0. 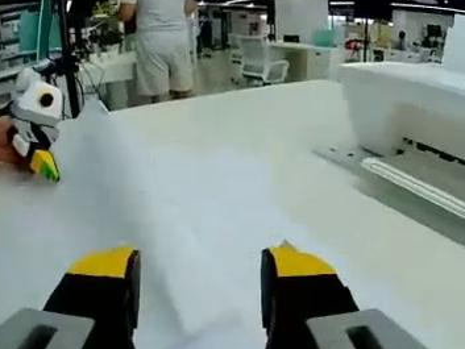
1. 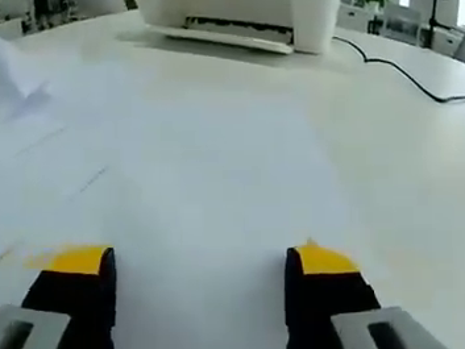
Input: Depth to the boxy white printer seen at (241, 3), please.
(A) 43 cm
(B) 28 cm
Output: (A) 43 cm
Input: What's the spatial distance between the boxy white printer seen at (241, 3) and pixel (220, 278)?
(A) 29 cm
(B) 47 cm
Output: (B) 47 cm
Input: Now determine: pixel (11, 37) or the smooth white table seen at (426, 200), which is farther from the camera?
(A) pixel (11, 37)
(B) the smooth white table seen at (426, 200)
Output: (A) pixel (11, 37)
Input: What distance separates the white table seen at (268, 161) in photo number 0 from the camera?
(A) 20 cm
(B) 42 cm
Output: (B) 42 cm
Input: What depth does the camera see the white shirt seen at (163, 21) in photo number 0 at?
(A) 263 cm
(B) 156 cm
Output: (B) 156 cm
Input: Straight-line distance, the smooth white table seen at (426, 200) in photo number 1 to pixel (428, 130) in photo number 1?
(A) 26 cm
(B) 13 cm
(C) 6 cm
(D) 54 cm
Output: (B) 13 cm
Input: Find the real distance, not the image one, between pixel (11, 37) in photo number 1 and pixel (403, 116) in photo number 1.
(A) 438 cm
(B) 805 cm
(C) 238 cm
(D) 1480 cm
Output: (C) 238 cm
